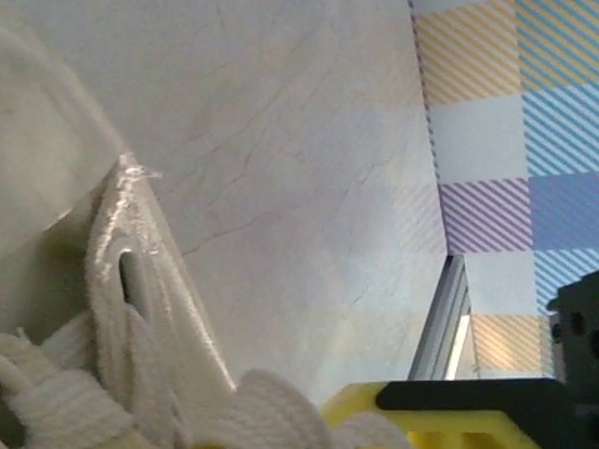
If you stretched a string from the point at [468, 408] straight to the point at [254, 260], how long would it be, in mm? I'd say 146 millimetres.
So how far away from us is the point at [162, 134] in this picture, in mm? 200 millimetres, roughly.
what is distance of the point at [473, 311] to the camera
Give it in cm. Somewhere near 70 centimetres.
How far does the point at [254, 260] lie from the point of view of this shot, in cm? Roughly 25 centimetres.
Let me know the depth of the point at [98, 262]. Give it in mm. About 104 millimetres.
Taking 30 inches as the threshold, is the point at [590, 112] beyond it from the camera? nope
